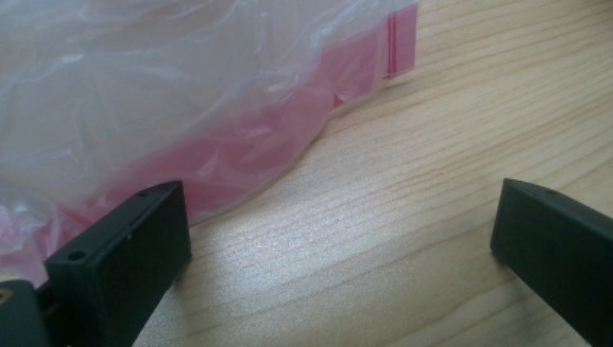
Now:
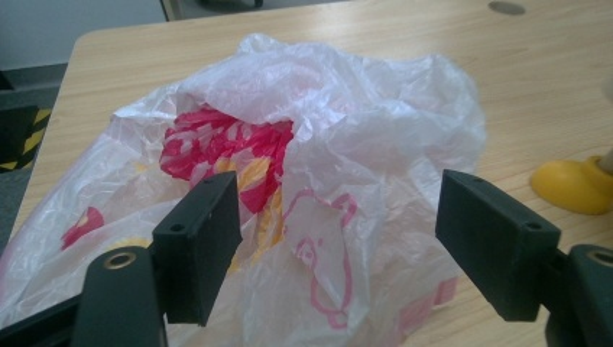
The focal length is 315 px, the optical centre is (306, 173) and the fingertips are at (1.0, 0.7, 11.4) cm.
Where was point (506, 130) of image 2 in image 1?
out of view
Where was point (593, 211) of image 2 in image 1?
out of view
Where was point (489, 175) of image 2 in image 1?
out of view
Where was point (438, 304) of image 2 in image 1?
[393, 74]
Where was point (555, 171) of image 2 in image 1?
out of view
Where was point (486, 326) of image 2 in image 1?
[456, 95]
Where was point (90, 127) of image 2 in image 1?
out of view
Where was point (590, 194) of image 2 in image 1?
out of view
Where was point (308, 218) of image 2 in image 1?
out of view
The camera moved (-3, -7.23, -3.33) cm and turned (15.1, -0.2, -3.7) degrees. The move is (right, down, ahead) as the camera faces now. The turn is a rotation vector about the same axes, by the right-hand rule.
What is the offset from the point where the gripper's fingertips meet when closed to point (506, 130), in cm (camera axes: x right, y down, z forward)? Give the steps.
In image 1: out of view, so can't triangulate
Estimated depth ≈ 26.1 cm
Right of the camera = (x - centre x) · depth / focal length = (506 - 306) · 26.1 / 315 = 16.6 cm
Down from the camera = (y - centre y) · depth / focal length = (130 - 173) · 26.1 / 315 = -3.6 cm
Offset = (right, down, depth) - fingertips = (16.6, -3.6, 26.1) - (1.0, 0.7, 11.4) = (15.6, -4.3, 14.7) cm
Between the fingers? no
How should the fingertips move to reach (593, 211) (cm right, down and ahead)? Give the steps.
In image 1: out of view, so can't triangulate
Estimated depth ≈ 20.3 cm
Right of the camera ≈ 18.7 cm
Down from the camera ≈ 2.5 cm
Offset = (right, down, depth) - fingertips = (18.7, 2.5, 20.3) - (1.0, 0.7, 11.4) = (17.7, 1.8, 8.9) cm
Between the fingers? no
